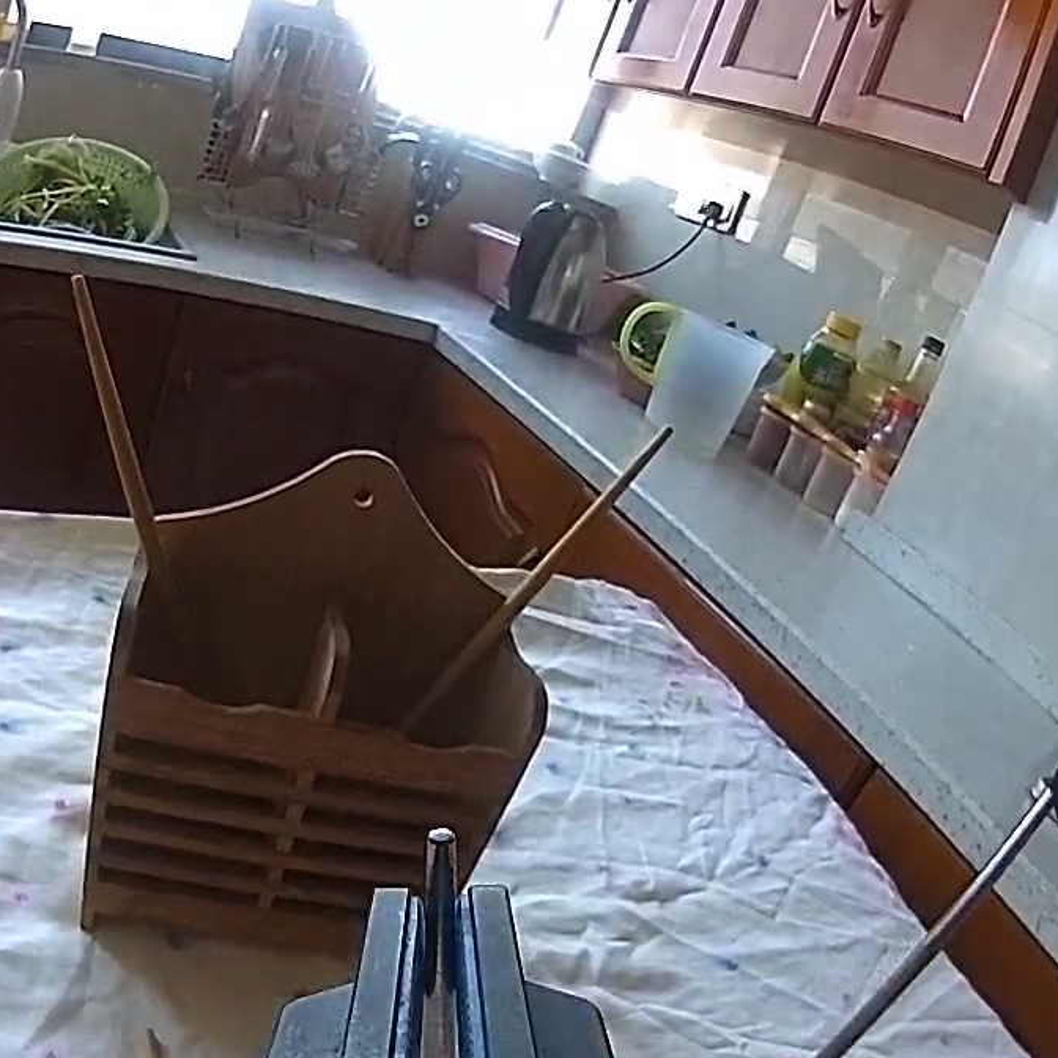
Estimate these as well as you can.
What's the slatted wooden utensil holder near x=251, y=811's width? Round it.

Close to 0.14 meters.

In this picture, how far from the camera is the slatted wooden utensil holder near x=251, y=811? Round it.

0.33 meters from the camera.

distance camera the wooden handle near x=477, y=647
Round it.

Depth: 0.36 meters.

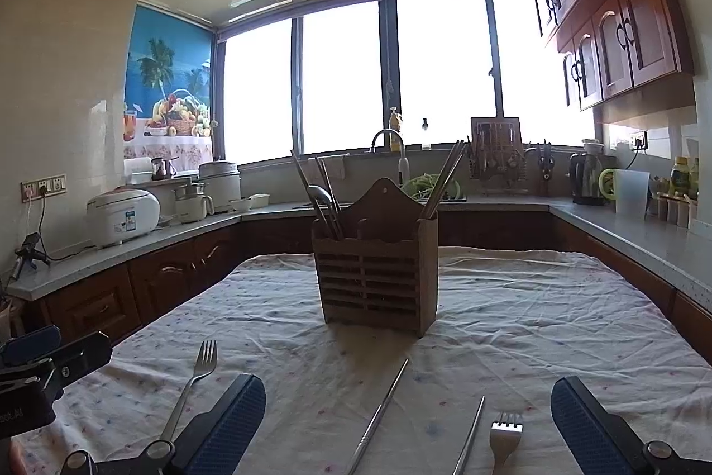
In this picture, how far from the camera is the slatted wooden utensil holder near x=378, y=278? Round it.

0.40 meters from the camera.

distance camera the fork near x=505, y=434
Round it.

Depth: 0.22 meters.

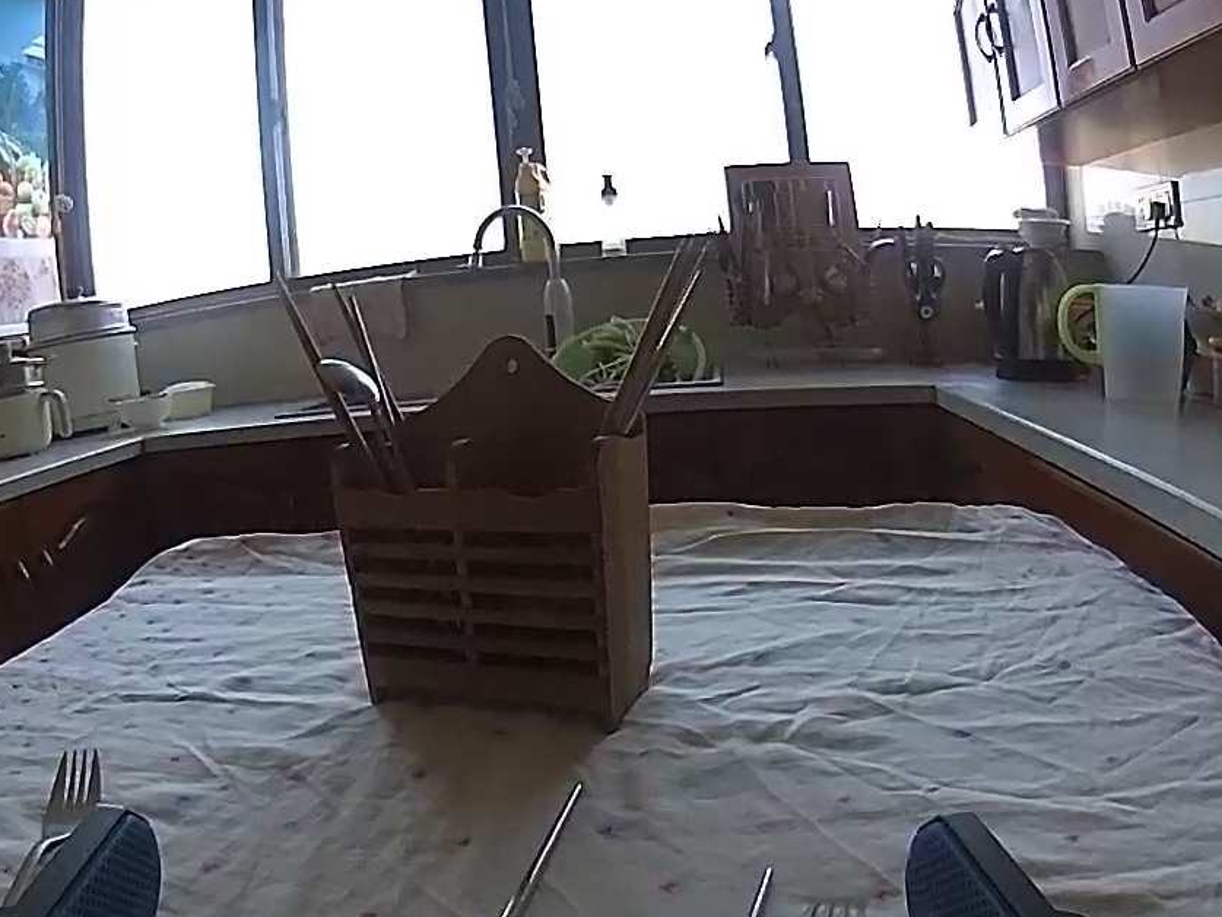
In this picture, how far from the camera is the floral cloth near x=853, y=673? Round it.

0.44 meters from the camera.

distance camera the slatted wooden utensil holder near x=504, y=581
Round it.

Depth: 0.42 meters.

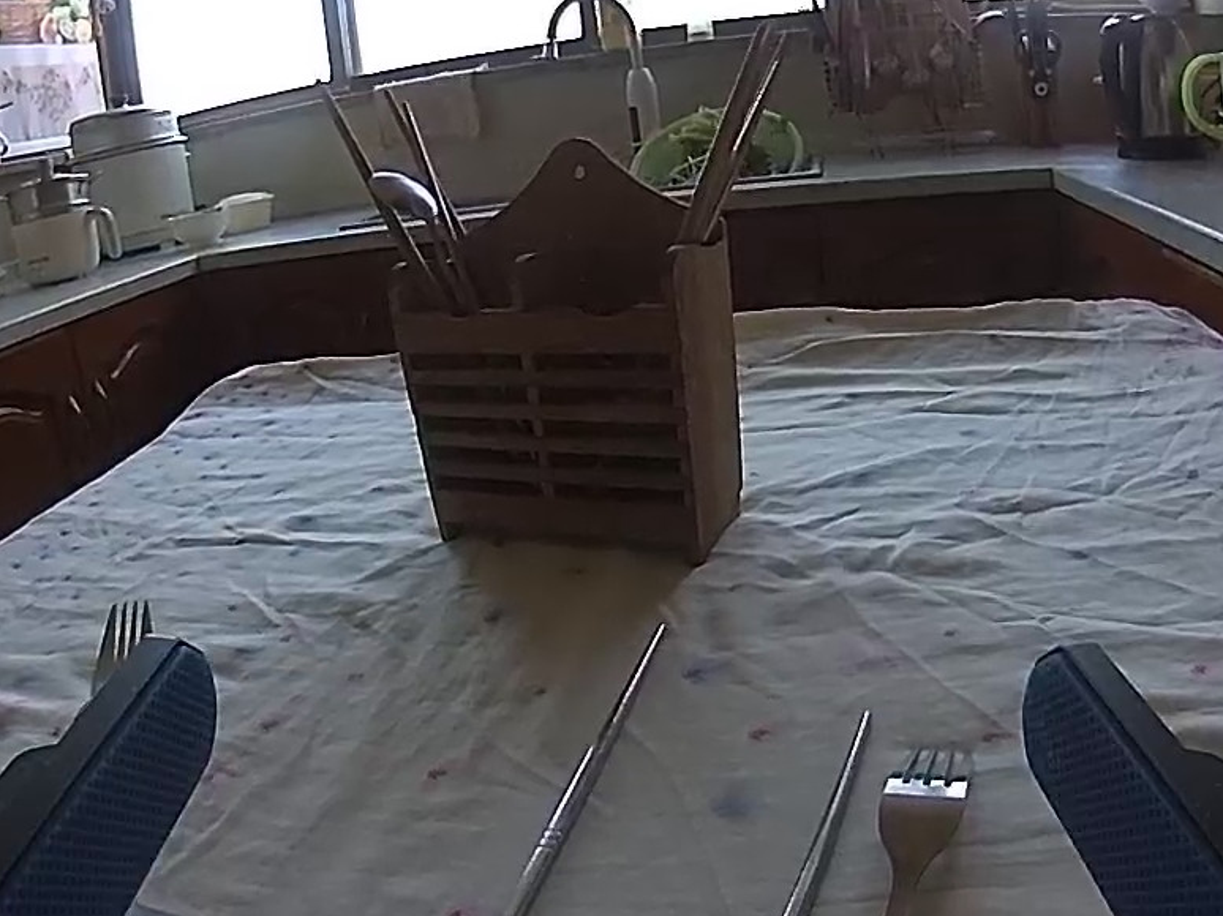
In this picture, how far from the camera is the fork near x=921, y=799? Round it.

0.23 meters from the camera.

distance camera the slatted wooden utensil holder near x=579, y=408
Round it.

Depth: 0.42 meters.

